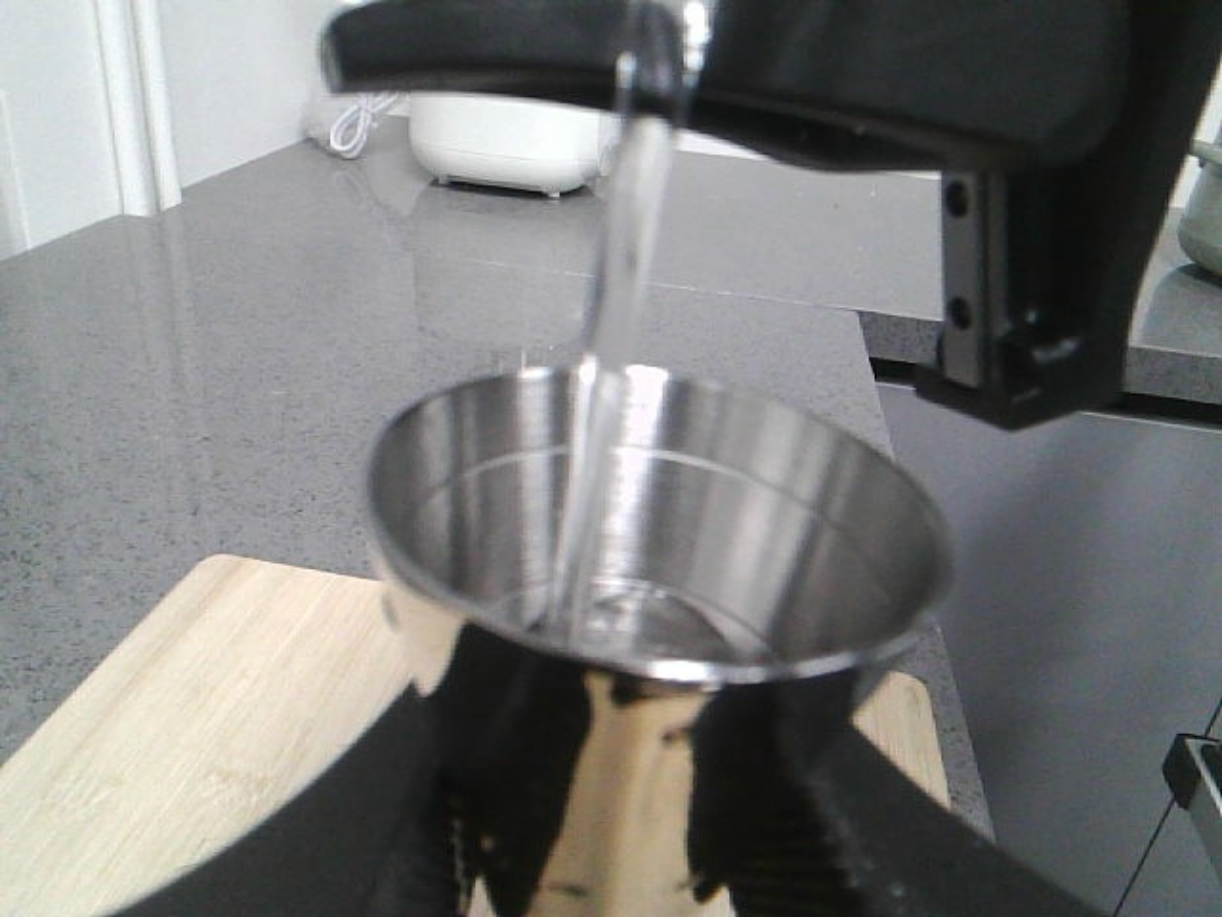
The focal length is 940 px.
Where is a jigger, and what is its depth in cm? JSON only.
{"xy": [625, 753], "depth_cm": 6.9}
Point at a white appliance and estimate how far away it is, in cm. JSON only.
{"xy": [545, 148], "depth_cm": 95.0}
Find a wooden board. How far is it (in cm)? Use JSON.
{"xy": [226, 702], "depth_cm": 30.4}
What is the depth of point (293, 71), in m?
1.073
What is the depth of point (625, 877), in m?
0.080
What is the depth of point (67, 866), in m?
0.249
